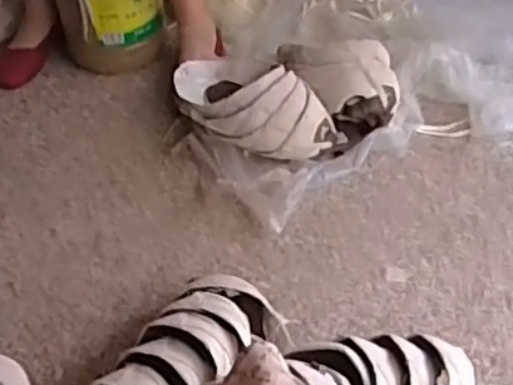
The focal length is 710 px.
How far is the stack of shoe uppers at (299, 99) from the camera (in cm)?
126.1
